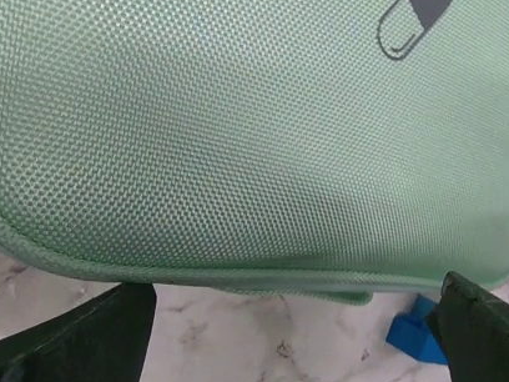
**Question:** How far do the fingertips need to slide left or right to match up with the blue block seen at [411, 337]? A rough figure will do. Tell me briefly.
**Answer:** Approximately 7 cm right.

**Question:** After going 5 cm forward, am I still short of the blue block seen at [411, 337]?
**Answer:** yes

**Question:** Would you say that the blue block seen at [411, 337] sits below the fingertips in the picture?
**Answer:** Yes.

